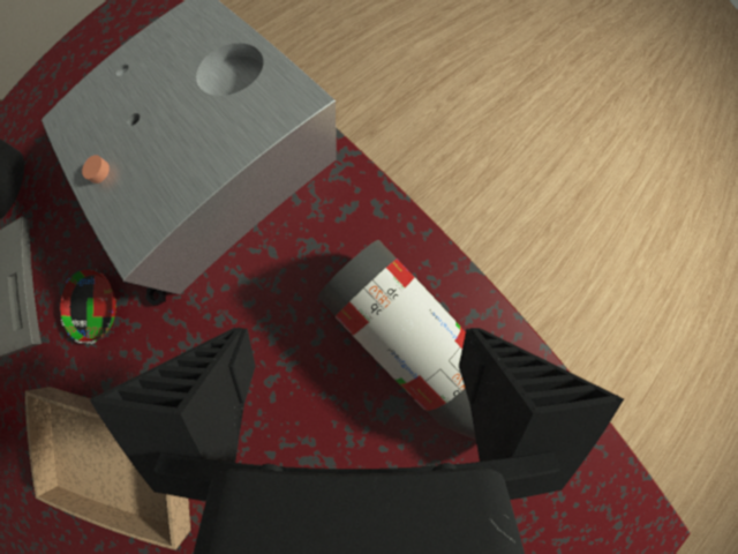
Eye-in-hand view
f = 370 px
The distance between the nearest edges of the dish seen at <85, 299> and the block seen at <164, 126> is 36 mm.
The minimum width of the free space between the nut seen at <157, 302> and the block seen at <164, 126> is 6 mm.
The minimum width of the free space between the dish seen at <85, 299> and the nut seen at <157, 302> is 26 mm.
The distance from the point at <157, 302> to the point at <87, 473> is 155 mm.
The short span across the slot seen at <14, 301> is 14 mm.
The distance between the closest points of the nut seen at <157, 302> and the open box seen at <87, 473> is 75 mm.
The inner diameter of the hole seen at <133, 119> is 8 mm.
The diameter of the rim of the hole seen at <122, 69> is 9 mm.
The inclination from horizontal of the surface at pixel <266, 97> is 0°.
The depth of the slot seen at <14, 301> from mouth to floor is 5 mm.
